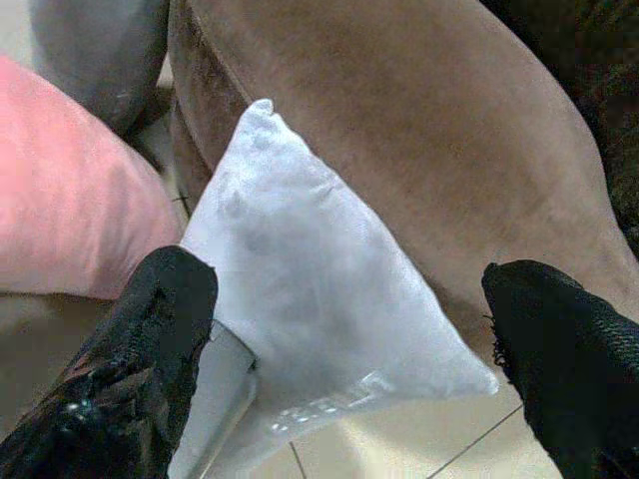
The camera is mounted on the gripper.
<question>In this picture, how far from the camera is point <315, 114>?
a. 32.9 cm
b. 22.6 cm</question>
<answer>a</answer>
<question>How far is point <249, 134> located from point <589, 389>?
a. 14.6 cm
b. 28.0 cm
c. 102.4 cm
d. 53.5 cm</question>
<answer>b</answer>
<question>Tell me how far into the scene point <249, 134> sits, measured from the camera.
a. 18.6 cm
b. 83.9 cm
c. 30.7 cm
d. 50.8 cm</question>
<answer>c</answer>
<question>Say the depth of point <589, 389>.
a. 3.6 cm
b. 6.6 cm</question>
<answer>b</answer>
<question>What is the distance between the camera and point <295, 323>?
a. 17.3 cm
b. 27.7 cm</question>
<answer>b</answer>
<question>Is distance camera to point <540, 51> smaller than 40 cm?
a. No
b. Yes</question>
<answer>a</answer>
